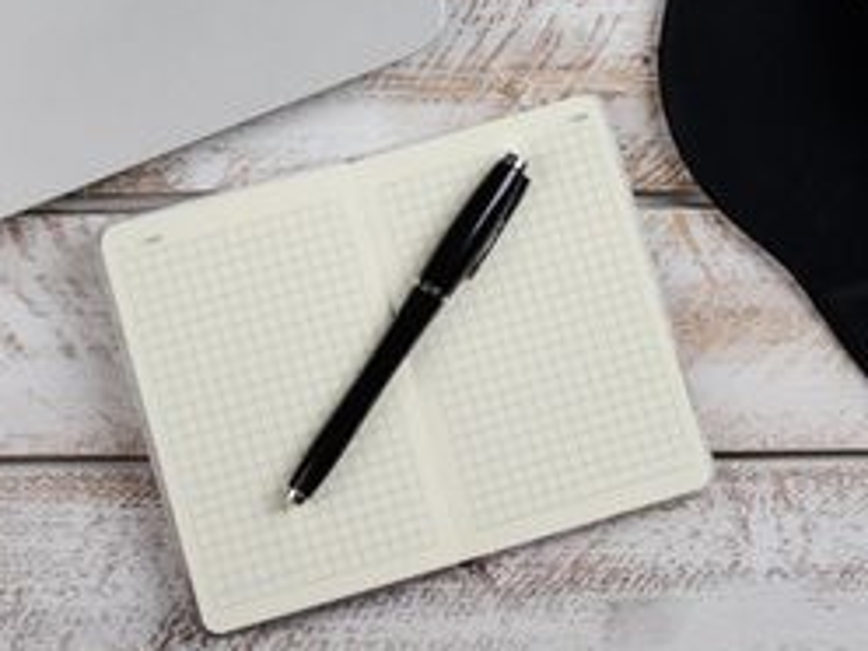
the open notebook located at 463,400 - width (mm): 177
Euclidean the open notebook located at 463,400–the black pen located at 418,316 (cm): 3.5
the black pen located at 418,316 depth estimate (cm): 94.1
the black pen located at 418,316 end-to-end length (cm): 13.9
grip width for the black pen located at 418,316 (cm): 1.0
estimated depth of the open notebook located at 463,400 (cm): 95.1
